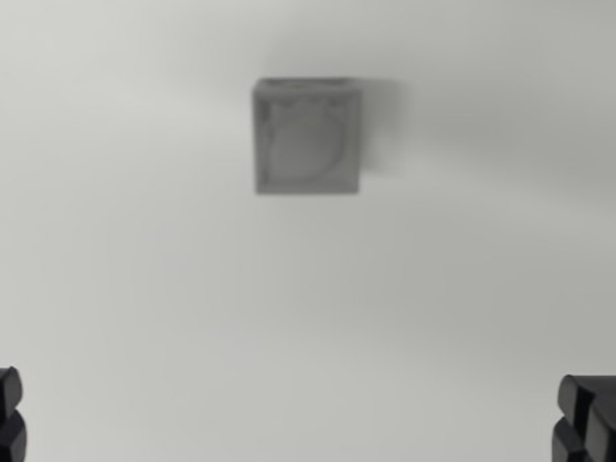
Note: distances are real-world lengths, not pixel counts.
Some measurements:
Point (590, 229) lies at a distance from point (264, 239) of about 19 centimetres.
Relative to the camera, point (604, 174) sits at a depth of 39 centimetres.
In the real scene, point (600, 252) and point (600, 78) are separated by 10 centimetres, point to point.
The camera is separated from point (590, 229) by 40 centimetres.
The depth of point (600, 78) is 37 centimetres.
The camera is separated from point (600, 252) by 40 centimetres.
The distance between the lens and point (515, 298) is 41 centimetres.
